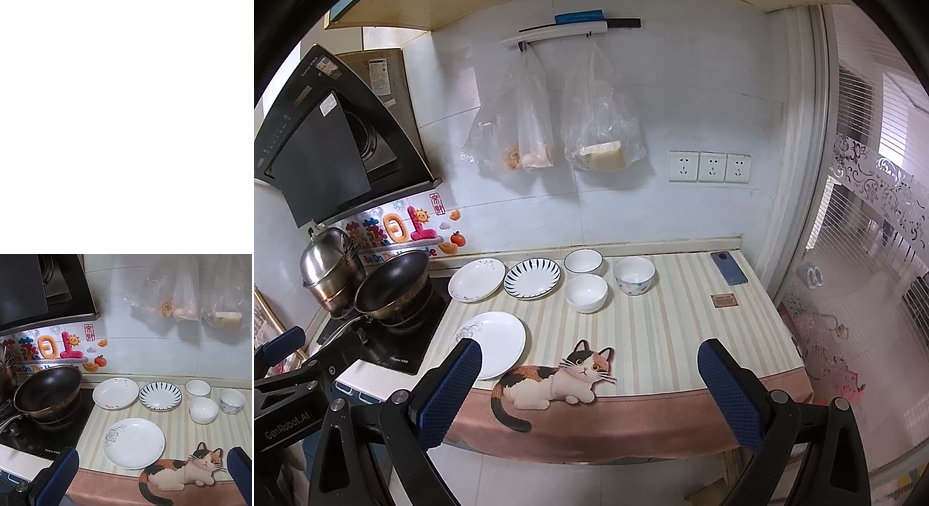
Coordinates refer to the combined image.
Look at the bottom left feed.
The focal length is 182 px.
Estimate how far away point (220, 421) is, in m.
0.673
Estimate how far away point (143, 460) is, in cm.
55.7
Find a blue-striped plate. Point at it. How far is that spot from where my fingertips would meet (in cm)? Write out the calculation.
Where the fingertips would meet: at (151, 442), depth ≈ 13.1 cm
Blue-striped plate: at (160, 396), depth ≈ 79.1 cm
Ahead = object depth - fingertip depth = 79.1 - 13.1 = 66.0 cm
Right of the fingertips ≈ 4.1 cm
Down from the fingertips ≈ -3.0 cm
Total distance = √(ahead² + right² + down²) = √(66.0² + 4.1² + (-3.0)²) = 66.2 cm
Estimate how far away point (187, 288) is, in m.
0.491
